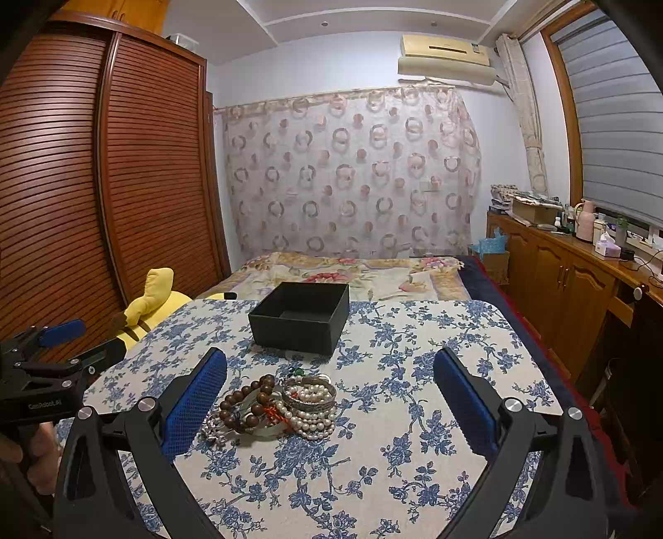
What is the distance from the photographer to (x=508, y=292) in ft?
5.312

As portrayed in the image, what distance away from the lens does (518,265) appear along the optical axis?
1468 mm

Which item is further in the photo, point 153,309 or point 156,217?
point 156,217

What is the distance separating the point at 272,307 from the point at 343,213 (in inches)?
73.28

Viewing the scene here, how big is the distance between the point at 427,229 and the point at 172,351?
214.0 centimetres

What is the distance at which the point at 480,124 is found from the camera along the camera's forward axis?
166.0cm

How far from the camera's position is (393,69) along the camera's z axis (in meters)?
1.617

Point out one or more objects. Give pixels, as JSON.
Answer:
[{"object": "cluttered wooden cabinet", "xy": [580, 265]}, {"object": "silver bangle", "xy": [309, 392]}, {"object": "pearl strand", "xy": [309, 418]}]

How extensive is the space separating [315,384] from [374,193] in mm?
2020

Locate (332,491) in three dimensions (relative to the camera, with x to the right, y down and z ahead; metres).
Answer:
(0.002, 0.186, 0.168)

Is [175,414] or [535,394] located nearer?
[175,414]

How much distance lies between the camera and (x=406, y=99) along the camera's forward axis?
170.7 cm

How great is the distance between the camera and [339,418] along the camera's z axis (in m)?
0.250

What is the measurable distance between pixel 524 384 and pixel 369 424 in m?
0.208

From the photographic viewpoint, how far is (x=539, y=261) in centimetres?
120.8

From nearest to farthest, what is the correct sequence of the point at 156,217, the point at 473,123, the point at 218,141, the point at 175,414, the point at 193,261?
the point at 175,414 → the point at 156,217 → the point at 193,261 → the point at 473,123 → the point at 218,141

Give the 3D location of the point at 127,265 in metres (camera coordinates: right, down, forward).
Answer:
(-0.795, -0.053, 0.769)

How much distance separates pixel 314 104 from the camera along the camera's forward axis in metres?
1.843
